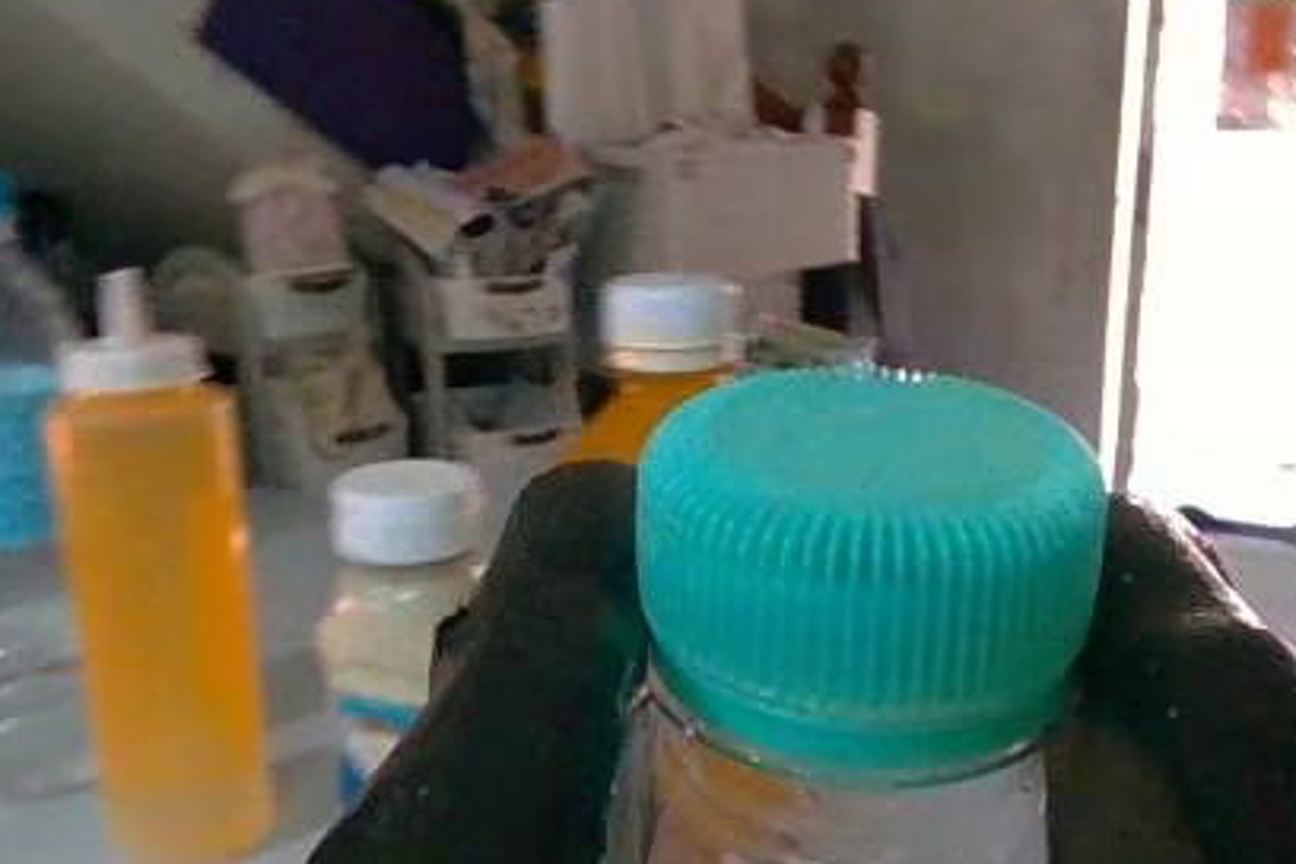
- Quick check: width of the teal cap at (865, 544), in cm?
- 2.7 cm
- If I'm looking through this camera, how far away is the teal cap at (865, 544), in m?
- 0.070 m
